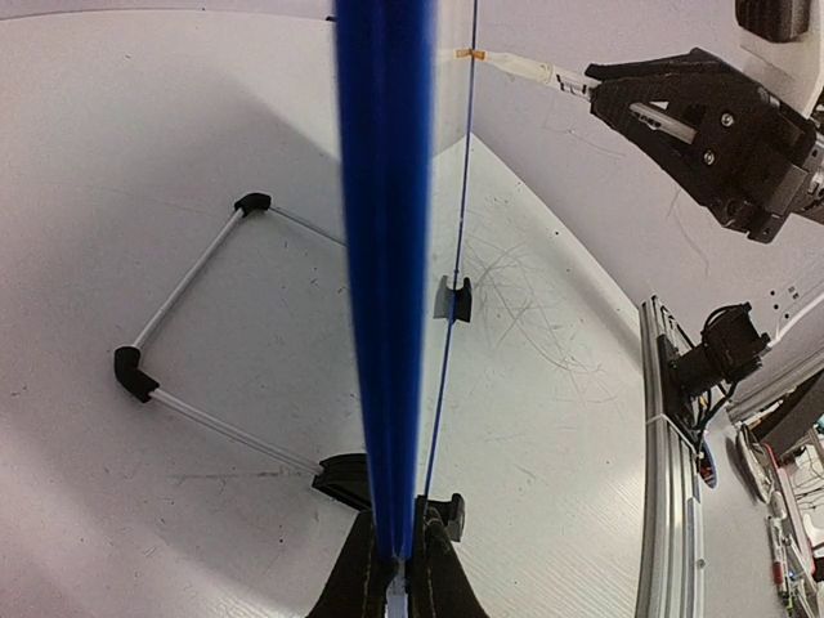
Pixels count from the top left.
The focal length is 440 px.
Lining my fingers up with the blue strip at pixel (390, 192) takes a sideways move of 0.1 centimeters left.
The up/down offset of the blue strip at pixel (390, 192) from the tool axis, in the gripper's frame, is 8.0 centimeters up.
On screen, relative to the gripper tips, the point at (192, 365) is higher.
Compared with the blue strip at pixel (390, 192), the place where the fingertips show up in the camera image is lower.
